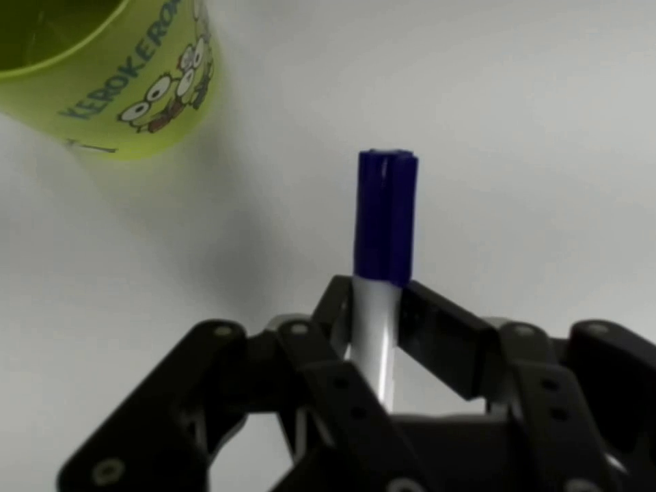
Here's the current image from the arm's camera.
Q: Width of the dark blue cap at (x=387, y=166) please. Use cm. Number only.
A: 1.7
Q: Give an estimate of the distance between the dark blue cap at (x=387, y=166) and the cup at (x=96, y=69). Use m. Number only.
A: 0.084
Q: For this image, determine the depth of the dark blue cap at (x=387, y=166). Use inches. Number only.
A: 5.8
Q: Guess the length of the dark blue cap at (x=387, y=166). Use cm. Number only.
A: 3.9
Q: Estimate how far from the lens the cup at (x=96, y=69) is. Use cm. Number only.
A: 13.1
